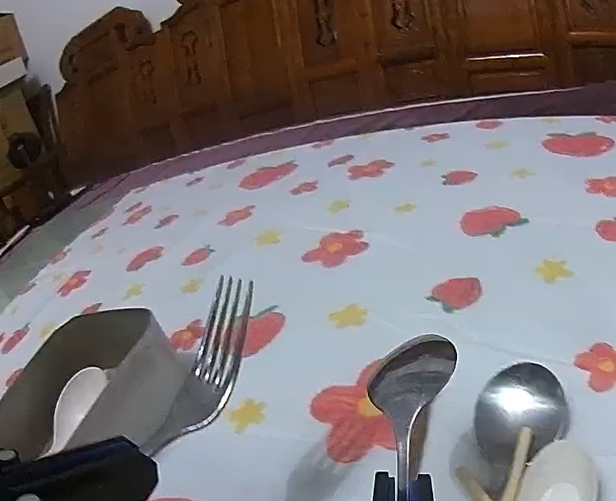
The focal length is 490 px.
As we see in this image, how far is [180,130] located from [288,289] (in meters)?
1.41

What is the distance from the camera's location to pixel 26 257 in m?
0.89

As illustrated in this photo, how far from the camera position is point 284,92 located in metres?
1.41

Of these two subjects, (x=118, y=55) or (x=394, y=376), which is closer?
(x=394, y=376)

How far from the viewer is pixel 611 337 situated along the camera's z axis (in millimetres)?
223

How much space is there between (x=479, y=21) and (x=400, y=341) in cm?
110.0

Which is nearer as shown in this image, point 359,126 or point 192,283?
point 192,283

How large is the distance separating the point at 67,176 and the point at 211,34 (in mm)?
988

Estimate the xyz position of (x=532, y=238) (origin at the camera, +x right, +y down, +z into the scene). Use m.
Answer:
(0.159, -0.013, 0.327)

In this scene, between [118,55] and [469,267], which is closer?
[469,267]

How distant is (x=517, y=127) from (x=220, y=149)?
1.05 metres

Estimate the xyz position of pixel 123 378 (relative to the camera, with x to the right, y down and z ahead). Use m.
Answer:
(-0.108, 0.067, 0.260)

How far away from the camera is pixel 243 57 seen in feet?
4.74

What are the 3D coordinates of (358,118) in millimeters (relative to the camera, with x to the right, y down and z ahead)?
(116, -341, 1228)

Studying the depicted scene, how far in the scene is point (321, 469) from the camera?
0.22m

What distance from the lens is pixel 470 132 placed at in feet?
1.86

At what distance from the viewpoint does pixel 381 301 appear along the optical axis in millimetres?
319

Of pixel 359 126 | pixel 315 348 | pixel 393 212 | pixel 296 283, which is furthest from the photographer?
pixel 359 126

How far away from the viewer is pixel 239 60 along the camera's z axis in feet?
4.77

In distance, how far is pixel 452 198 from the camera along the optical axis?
16.51 inches

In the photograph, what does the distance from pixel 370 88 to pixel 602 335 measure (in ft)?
3.82

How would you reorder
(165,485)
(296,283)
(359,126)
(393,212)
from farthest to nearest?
(359,126) → (393,212) → (296,283) → (165,485)

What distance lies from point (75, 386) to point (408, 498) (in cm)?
28.7
